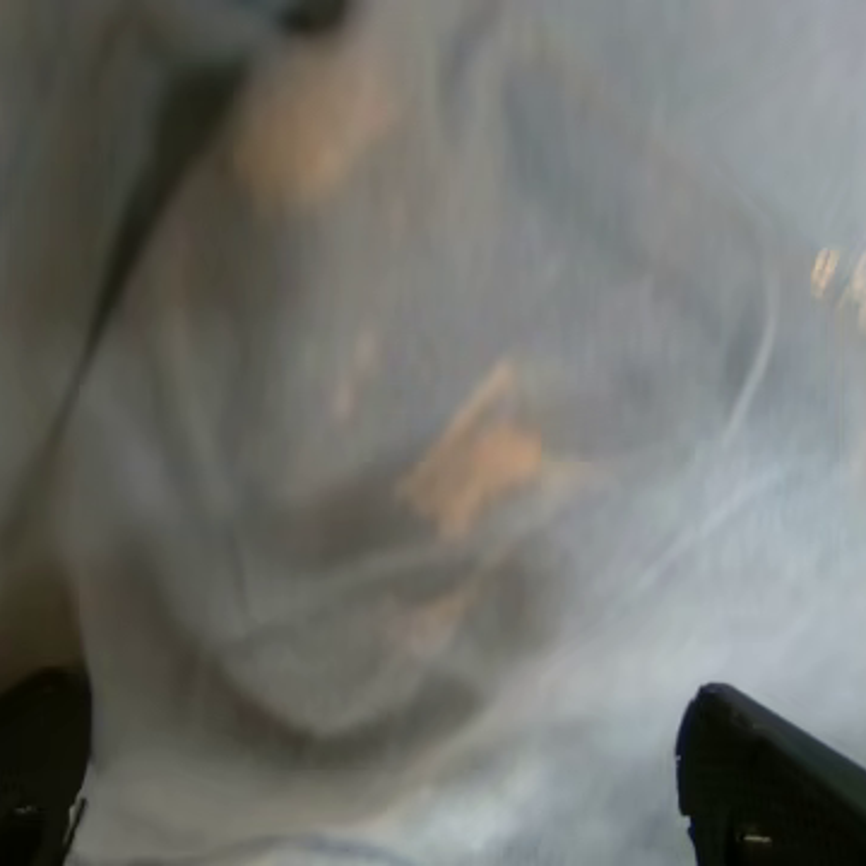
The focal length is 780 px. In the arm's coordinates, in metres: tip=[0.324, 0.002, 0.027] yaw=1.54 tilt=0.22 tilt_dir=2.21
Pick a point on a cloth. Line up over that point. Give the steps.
Cloth: pixel (470, 369)
Going straight down, the gripper lands at: (347, 575)
Error right in the image ≈ 0.020 m
Error up in the image ≈ 0.034 m
Image right, in the arm's axes = (cos(yaw), sin(yaw)) = (cos(1.54), sin(1.54)) = (0.031, 1.000)
Image up, in the arm's axes = (-sin(yaw), cos(yaw)) = (-1.000, 0.031)
Move = error right · image right + error up · image up = 0.020 · (0.031, 1.000) + 0.034 · (-1.000, 0.031) = (-0.033, 0.021) m
New position = tip + move = (0.324, 0.002) + (-0.033, 0.021) = (0.291, 0.023) m
Length of the move = √((-0.033)² + 0.021²) = 0.039 m
Lined up before moving (within 0.02 m)? 0.039 ≥ 0.02, so no
